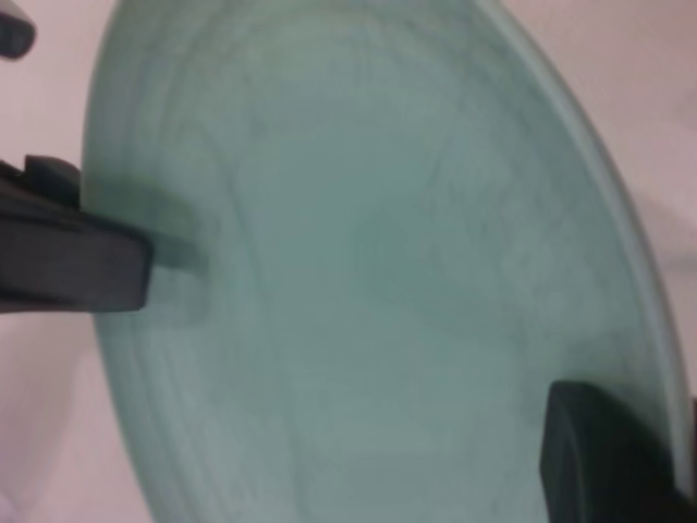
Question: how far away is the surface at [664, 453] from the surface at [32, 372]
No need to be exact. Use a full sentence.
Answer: The straight-line distance between the surface at [32, 372] and the surface at [664, 453] is 49 cm.

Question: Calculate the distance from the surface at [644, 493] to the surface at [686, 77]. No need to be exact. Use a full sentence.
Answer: The 3D distance between the surface at [644, 493] and the surface at [686, 77] comes to 24 cm.

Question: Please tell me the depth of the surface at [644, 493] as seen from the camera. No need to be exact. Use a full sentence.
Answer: The surface at [644, 493] sits 9 cm from the camera.

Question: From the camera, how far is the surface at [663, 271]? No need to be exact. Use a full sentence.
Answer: The surface at [663, 271] lies at roughly 26 cm from the camera.

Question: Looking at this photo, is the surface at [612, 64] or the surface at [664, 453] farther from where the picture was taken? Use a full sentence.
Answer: Of the surface at [612, 64] and the surface at [664, 453], the one farther from the camera is the surface at [612, 64].

